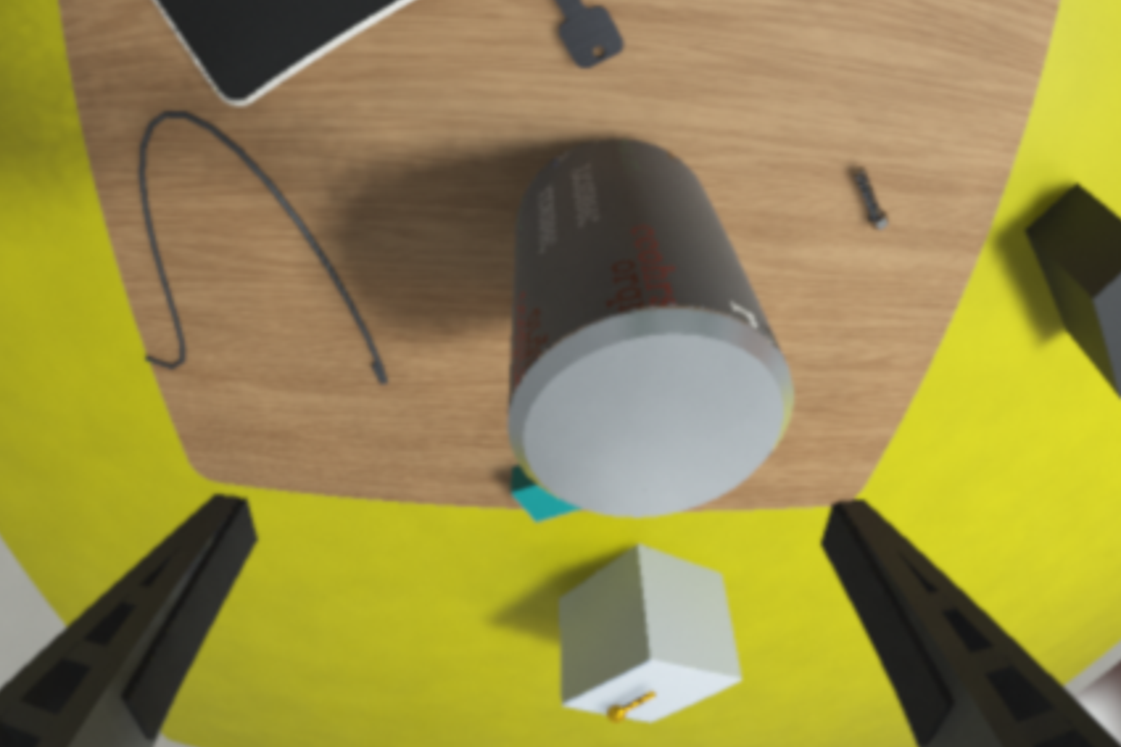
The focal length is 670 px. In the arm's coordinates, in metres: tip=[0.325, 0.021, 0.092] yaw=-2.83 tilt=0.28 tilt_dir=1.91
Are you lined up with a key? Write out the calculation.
Key: pixel (578, 17)
Where the gripper would land: (536, 124)
Gap right in the picture ≈ 0.014 m
Gap up in the picture ≈ 0.040 m
Picture right, in the arm's axes = (cos(yaw), sin(yaw)) = (cos(-2.83), sin(-2.83)) = (-0.952, -0.307)
Picture up, in the arm's axes = (-sin(yaw), cos(yaw)) = (0.307, -0.952)
Move = gap right · picture right + gap up · picture up = 0.014 · (-0.952, -0.307) + 0.040 · (0.307, -0.952) = (-0.001, -0.042) m
Goal = tip + move = (0.325, 0.021) + (-0.001, -0.042) = (0.324, -0.021) m
Length of the move = √((-0.001)² + (-0.042)²) = 0.042 m
Lined up (within 0.02 m)? 0.042 ≥ 0.02, so no
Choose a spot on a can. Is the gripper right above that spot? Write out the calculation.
Can: pixel (636, 339)
Where the gripper would land: (536, 124)
Gap right in the picture ≈ 0.022 m
Gap up in the picture ≈ -0.008 m
Picture right, in the arm's axes = (cos(yaw), sin(yaw)) = (cos(-2.83), sin(-2.83)) = (-0.952, -0.307)
Picture up, in the arm's axes = (-sin(yaw), cos(yaw)) = (0.307, -0.952)
Move = gap right · picture right + gap up · picture up = 0.022 · (-0.952, -0.307) + (-0.008) · (0.307, -0.952) = (-0.023, 0.001) m
Goal = tip + move = (0.325, 0.021) + (-0.023, 0.001) = (0.302, 0.022) m
Length of the move = √((-0.023)² + 0.001²) = 0.023 m
Lined up (within 0.02 m)? 0.023 ≥ 0.02, so no
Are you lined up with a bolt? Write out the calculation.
Bolt: pixel (871, 201)
Where the gripper would land: (536, 124)
Gap right in the picture ≈ 0.132 m
Gap up in the picture ≈ -0.023 m
Picture right, in the arm's axes = (cos(yaw), sin(yaw)) = (cos(-2.83), sin(-2.83)) = (-0.952, -0.307)
Picture up, in the arm's axes = (-sin(yaw), cos(yaw)) = (0.307, -0.952)
Move = gap right · picture right + gap up · picture up = 0.132 · (-0.952, -0.307) + (-0.023) · (0.307, -0.952) = (-0.133, -0.019) m
Goal = tip + move = (0.325, 0.021) + (-0.133, -0.019) = (0.192, 0.002) m
Length of the move = √((-0.133)² + (-0.019)²) = 0.134 m
Lined up (within 0.02 m)? 0.134 ≥ 0.02, so no
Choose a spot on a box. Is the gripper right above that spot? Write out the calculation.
Box: pixel (647, 634)
Where the gripper would land: (536, 124)
Gap right in the picture ≈ 0.061 m
Gap up in the picture ≈ -0.250 m
Picture right, in the arm's axes = (cos(yaw), sin(yaw)) = (cos(-2.83), sin(-2.83)) = (-0.952, -0.307)
Picture up, in the arm's axes = (-sin(yaw), cos(yaw)) = (0.307, -0.952)
Move = gap right · picture right + gap up · picture up = 0.061 · (-0.952, -0.307) + (-0.250) · (0.307, -0.952) = (-0.135, 0.219) m
Goal = tip + move = (0.325, 0.021) + (-0.135, 0.219) = (0.190, 0.240) m
Length of the move = √((-0.135)² + 0.219²) = 0.257 m
Lined up (within 0.02 m)? 0.257 ≥ 0.02, so no
